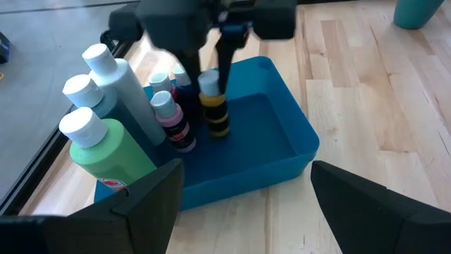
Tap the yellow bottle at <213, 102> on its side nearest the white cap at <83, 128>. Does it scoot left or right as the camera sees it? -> right
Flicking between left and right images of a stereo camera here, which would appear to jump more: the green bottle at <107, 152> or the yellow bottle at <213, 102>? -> the green bottle
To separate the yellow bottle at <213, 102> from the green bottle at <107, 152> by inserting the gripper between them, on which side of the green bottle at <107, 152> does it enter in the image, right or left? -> right
